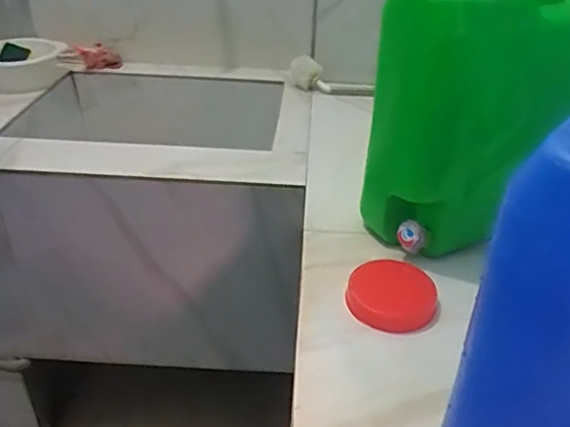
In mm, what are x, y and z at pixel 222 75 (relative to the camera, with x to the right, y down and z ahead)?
(-179, -398, 1577)

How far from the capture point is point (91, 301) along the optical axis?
1.21 meters

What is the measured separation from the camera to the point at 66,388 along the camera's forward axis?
1.40 meters

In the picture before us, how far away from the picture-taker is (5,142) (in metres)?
1.15

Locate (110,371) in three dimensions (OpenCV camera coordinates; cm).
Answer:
(-42.3, 38.4, 134.0)

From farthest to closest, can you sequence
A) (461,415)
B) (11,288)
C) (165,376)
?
(165,376) → (11,288) → (461,415)

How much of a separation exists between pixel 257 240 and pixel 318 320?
0.41m

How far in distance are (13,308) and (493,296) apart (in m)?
1.16

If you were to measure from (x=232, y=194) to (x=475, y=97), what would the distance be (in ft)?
1.57

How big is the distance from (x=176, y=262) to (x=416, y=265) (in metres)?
0.51

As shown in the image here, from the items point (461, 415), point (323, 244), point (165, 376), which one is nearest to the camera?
point (461, 415)

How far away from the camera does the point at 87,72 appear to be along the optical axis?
4.998 ft

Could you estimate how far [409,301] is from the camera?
2.471 feet

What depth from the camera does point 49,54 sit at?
1419mm

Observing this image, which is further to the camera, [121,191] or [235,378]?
[235,378]

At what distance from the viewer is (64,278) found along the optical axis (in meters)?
1.18

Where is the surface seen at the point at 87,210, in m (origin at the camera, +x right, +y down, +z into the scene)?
(-0.381, -0.006, 1.064)

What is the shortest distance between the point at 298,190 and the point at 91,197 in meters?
0.39

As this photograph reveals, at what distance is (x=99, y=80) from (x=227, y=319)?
800 millimetres

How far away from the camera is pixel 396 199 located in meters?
0.82

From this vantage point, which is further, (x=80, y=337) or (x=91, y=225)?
(x=80, y=337)

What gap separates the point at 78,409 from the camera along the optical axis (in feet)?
4.72

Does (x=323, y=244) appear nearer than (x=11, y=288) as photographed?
Yes
